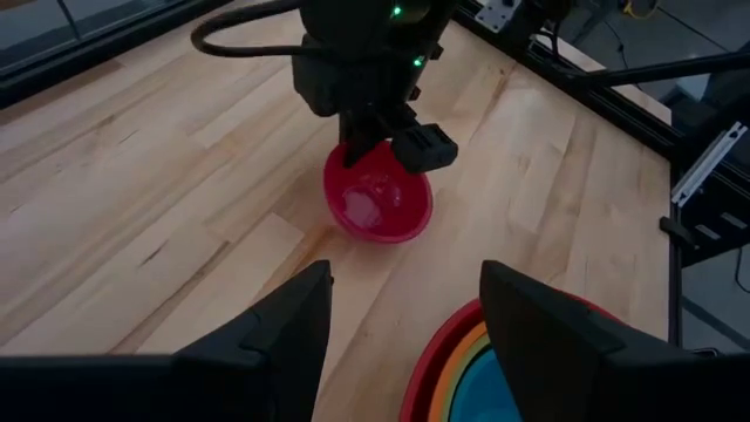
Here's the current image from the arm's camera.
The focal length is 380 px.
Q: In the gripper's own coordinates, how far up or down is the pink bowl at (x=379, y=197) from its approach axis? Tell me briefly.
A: Go 6.4 centimetres down.
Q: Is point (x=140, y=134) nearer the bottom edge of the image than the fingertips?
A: No.
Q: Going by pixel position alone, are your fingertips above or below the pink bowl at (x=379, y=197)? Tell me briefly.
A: In the photo, the fingertips are below the pink bowl at (x=379, y=197).
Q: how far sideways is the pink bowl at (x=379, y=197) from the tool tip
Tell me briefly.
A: Around 1.0 centimetres left.
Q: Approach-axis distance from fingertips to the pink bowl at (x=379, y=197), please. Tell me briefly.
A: 28.8 centimetres ahead.
